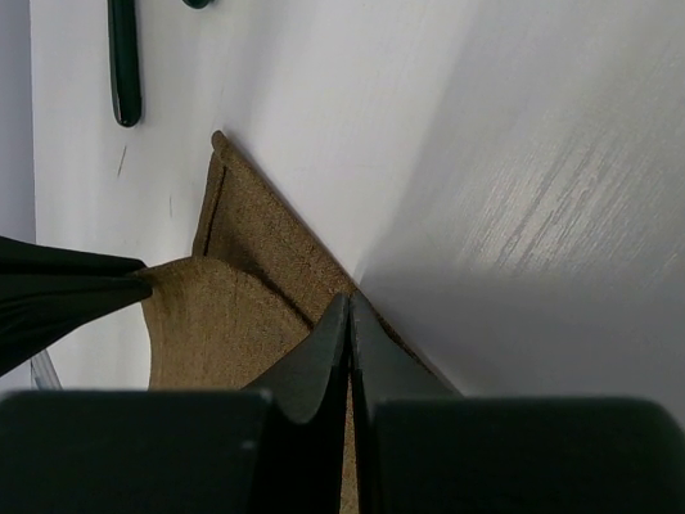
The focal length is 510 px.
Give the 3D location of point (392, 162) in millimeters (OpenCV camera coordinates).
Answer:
(13, -25, 133)

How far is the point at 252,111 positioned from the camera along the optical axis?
178 mm

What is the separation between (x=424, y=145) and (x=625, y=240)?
52 millimetres

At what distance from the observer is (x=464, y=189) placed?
0.12 m

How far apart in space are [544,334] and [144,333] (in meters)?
0.26

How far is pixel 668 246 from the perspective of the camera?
87mm

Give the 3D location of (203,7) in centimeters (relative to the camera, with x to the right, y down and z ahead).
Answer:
(-5.1, -9.2, 18.3)

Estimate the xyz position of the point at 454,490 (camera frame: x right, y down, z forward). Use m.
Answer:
(0.007, 0.014, 0.030)

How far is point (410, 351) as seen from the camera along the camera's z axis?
14.0 cm

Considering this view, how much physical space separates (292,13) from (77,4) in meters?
0.22

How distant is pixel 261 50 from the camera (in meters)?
0.17

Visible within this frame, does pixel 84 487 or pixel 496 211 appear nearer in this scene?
pixel 84 487

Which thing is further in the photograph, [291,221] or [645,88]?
[291,221]

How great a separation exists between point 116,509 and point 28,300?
158 mm

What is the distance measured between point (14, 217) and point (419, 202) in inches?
20.45

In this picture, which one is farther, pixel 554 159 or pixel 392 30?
pixel 392 30

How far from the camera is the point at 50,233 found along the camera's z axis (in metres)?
0.46

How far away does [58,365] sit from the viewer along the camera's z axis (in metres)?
0.53

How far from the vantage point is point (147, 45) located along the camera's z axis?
234 millimetres

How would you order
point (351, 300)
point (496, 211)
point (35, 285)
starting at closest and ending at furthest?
1. point (496, 211)
2. point (351, 300)
3. point (35, 285)

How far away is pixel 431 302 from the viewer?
5.19 inches

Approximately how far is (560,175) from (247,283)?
12.8 cm

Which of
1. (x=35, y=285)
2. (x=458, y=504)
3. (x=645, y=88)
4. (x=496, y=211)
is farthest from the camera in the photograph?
(x=35, y=285)
